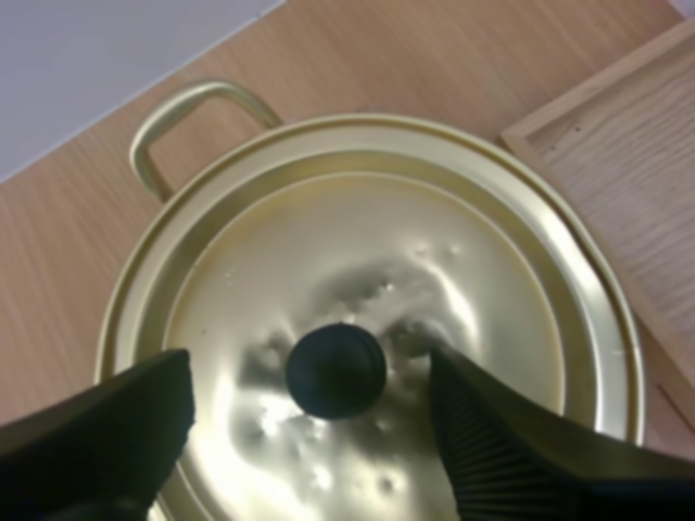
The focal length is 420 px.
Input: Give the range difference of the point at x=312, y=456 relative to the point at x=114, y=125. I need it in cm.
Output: -12.2
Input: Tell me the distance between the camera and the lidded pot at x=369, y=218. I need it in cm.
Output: 14.6
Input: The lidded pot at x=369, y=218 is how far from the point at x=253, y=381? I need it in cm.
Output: 6.6
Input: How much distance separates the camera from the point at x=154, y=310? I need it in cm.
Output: 14.7
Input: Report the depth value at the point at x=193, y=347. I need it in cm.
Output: 14.5
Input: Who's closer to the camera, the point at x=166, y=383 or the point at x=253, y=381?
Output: point at x=166, y=383
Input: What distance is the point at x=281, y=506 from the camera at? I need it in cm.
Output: 13.0
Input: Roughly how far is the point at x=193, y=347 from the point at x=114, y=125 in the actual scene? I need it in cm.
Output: 17.6
